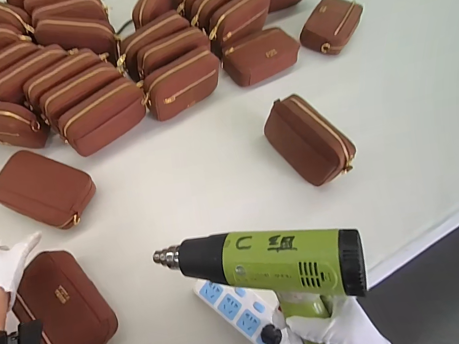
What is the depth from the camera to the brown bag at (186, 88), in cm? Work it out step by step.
Opposite edges: (146, 103), (219, 64)
Real span parallel to the image plane ≈ 19.9 cm
Apparent span = √((219 − 146)² + (103 − 64)²) = 83 px
Focal length ≈ 300 px
Depth = focal length × real span ÷ apparent span = 300 × 19.9 ÷ 83 = 71.9 cm
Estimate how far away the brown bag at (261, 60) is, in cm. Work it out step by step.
Opposite edges: (227, 73), (295, 39)
Real span parallel to the image plane ≈ 20.4 cm
Apparent span = √((295 − 227)² + (73 − 39)²) = 76 px
Depth = focal length × real span ÷ apparent span = 300 × 20.4 ÷ 76 = 80.5 cm
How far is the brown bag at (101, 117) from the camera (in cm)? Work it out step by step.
Opposite edges: (66, 141), (143, 92)
Real span parallel to the image plane ≈ 21.0 cm
Apparent span = √((143 − 66)² + (141 − 92)²) = 91 px
Depth = focal length × real span ÷ apparent span = 300 × 21.0 ÷ 91 = 69.2 cm
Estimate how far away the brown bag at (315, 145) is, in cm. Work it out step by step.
Opposite edges: (274, 102), (345, 173)
Real span parallel to the image plane ≈ 22.2 cm
Apparent span = √((345 − 274)² + (173 − 102)²) = 100 px
Depth = focal length × real span ÷ apparent span = 300 × 22.2 ÷ 100 = 66.6 cm
